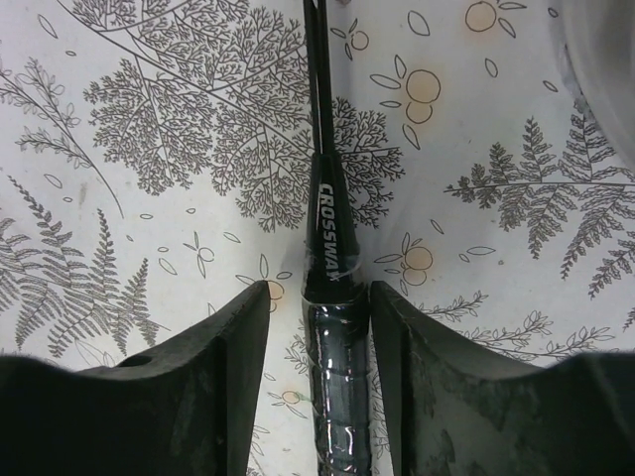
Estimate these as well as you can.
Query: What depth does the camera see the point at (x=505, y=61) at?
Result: About 4.5 inches.
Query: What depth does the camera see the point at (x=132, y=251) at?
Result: About 6.7 inches.
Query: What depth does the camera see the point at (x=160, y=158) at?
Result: About 5.9 inches.
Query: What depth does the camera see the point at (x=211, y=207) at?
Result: About 6.1 inches.
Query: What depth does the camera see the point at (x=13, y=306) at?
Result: About 7.8 inches.
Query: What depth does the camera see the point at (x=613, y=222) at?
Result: About 5.0 inches.
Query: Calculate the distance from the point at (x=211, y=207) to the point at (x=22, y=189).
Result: About 3.5 inches.
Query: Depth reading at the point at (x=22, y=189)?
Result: About 6.6 inches.
